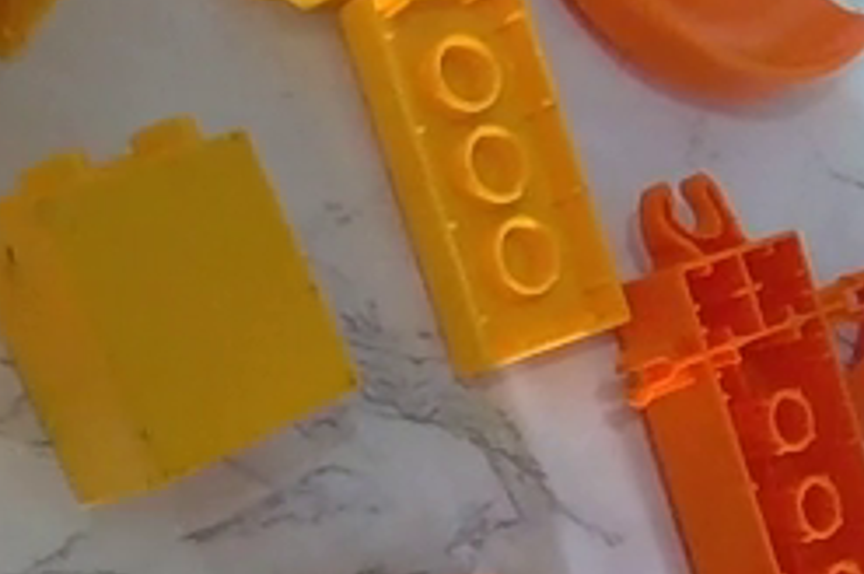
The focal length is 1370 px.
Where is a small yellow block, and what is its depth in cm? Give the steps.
Location: (148, 292)
Opposite edges: (90, 163), (226, 455)
Apparent size = √((226 - 90)² + (455 - 163)²) = 322 px
Actual size ≈ 4.0 cm
Distance from the camera = focal length × actual size / apparent size = 1370 × 4.0 / 322 = 17.0 cm
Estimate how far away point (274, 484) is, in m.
0.21
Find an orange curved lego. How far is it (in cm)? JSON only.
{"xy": [701, 1], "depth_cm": 26.1}
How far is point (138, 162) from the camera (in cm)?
17.4
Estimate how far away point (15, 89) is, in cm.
19.7
